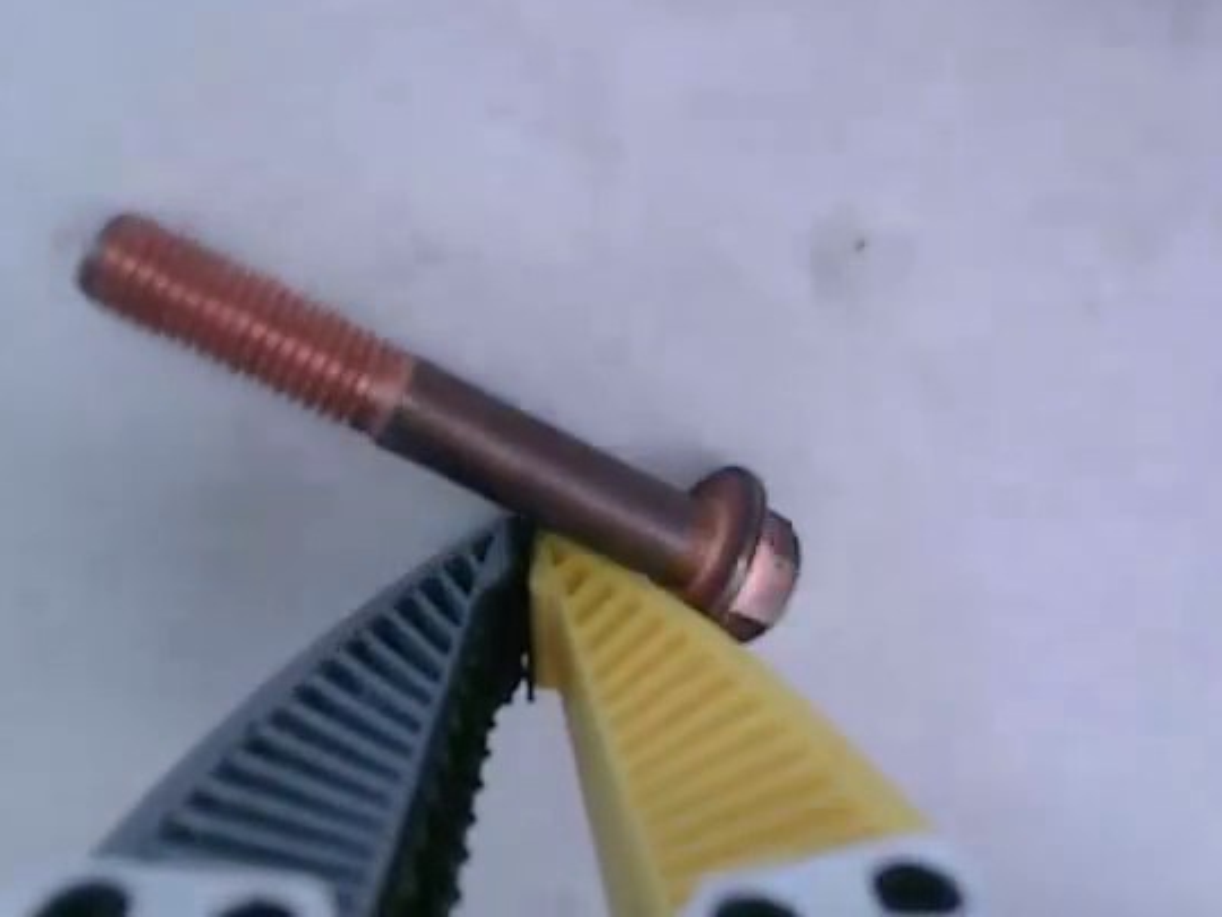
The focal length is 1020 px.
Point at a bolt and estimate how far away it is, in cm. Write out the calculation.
Location: (435, 422)
Endpoints: (106, 222), (792, 581)
Size in the image = sqrt((792 - 106)^2 + (581 - 222)^2) = 774 px
Real size ≈ 8.7 cm
Depth = focal length * real size / size in the image = 1020 * 8.7 / 774 = 11.5 cm
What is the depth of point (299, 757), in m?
0.088
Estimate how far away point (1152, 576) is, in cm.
16.1
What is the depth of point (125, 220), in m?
0.100
